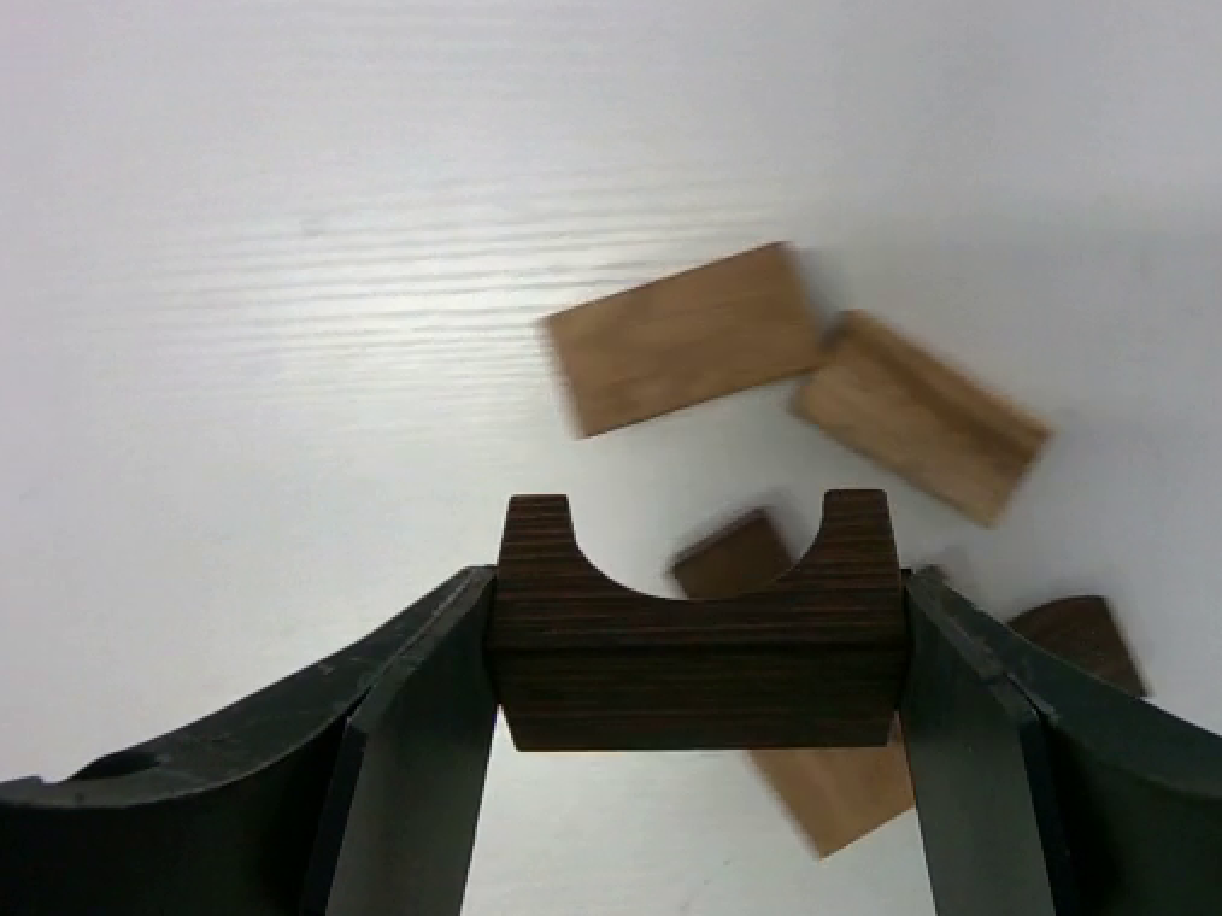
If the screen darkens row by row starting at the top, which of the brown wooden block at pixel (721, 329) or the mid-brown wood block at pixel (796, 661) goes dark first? The brown wooden block
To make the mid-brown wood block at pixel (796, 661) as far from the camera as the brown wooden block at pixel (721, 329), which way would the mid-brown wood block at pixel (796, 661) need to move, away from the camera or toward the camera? Away from the camera
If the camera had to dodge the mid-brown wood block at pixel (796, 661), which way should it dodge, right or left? Left
